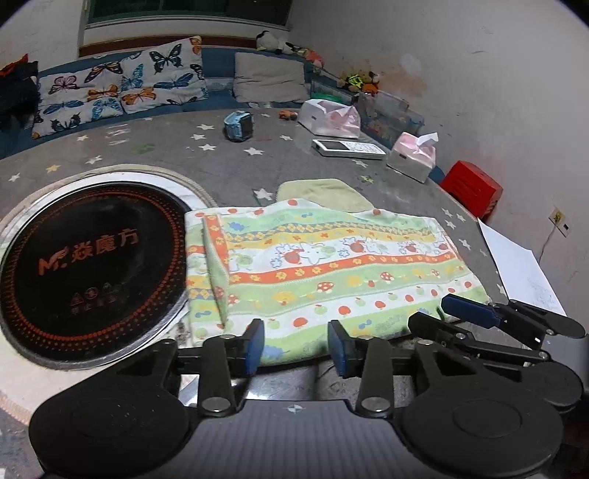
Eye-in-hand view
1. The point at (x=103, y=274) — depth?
around 20 cm
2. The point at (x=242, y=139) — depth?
around 41 cm
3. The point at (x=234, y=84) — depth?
around 168 cm
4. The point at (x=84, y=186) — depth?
around 26 cm
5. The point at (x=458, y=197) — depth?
around 128 cm
